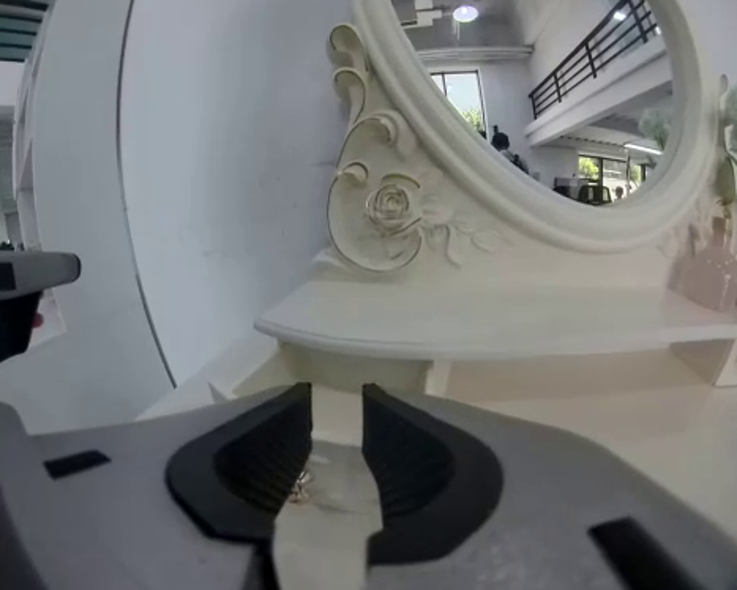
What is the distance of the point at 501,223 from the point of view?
246mm

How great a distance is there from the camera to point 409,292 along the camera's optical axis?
10.78 inches

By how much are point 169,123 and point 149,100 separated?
0.129 m

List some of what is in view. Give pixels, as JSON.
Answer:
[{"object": "small metal knob", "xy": [297, 486]}]

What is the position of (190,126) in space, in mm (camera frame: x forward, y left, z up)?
(320, 348, 331)

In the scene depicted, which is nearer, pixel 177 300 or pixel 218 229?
pixel 218 229

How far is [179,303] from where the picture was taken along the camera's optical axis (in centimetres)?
48.9

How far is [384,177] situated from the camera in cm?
24.7

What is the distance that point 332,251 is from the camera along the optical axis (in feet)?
0.999

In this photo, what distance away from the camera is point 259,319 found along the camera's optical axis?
21.2 centimetres

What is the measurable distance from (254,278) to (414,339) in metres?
0.341

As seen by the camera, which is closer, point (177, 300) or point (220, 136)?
point (220, 136)

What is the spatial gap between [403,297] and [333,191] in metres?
0.150

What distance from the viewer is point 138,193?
405mm

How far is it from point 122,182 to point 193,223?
350 millimetres

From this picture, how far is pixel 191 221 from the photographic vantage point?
15.63 inches

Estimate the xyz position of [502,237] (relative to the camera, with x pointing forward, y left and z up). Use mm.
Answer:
(251, -154, 62)
